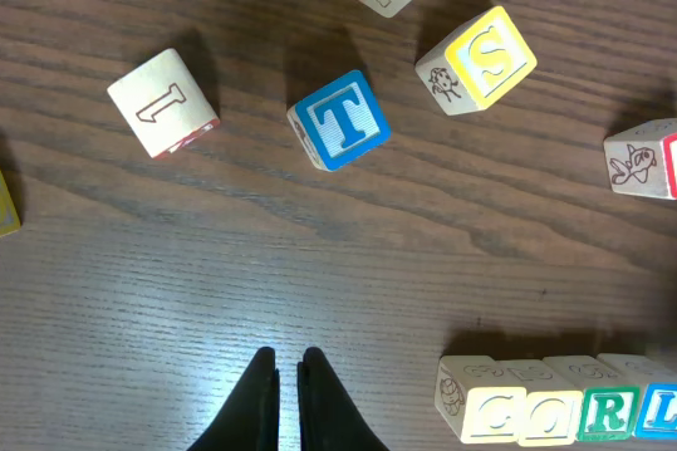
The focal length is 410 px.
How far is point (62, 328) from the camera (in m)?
0.196
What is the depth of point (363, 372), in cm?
21.6
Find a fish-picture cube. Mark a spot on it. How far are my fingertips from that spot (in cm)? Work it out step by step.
Where the fingertips would meet: at (281, 371), depth ~ 9.5 cm
Fish-picture cube: at (337, 118), depth ~ 16.0 cm
Forward = object depth - fingertip depth = 16.0 - 9.5 = 6.5 cm
Right of the fingertips ~ 2.1 cm
Down from the fingertips ~ -7.6 cm
Straight-line distance = sqrt(forward**2 + right**2 + down**2) = sqrt(6.5**2 + 2.1**2 + (-7.6)**2) = 10.2 cm
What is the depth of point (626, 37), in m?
0.195
